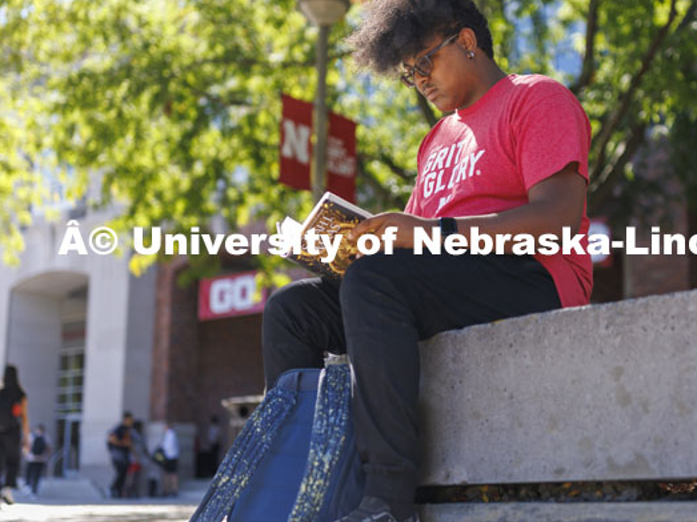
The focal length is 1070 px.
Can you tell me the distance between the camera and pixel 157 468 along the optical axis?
74.6ft

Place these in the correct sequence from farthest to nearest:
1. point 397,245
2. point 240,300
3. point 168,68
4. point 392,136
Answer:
point 240,300 > point 392,136 > point 168,68 > point 397,245

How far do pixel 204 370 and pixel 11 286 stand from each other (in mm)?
6316

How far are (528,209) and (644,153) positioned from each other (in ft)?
42.8

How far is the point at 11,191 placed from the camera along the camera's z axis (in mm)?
14274

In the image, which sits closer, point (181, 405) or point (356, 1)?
point (356, 1)

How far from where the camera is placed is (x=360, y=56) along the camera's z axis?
13.4ft

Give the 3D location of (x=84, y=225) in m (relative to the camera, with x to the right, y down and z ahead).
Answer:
(-6.53, -0.88, 27.09)

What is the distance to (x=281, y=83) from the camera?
43.4 ft

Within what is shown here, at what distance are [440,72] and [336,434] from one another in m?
1.37

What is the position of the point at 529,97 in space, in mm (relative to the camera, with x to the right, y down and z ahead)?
(598, -539, 3501)

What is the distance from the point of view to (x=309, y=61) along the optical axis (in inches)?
501

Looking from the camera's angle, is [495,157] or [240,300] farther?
[240,300]

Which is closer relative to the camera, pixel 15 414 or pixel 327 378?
pixel 327 378

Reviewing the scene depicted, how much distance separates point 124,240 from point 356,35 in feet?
35.2

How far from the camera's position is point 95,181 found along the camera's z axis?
85.3ft

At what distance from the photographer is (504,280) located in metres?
3.46

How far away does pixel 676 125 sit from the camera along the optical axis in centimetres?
1384

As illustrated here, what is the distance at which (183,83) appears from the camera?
39.9 ft

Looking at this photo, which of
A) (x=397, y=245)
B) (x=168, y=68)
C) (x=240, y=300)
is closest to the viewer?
(x=397, y=245)

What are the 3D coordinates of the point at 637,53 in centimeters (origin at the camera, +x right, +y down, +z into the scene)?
(289, -207, 1053)

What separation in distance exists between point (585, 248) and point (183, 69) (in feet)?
30.9

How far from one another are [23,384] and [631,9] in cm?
2235
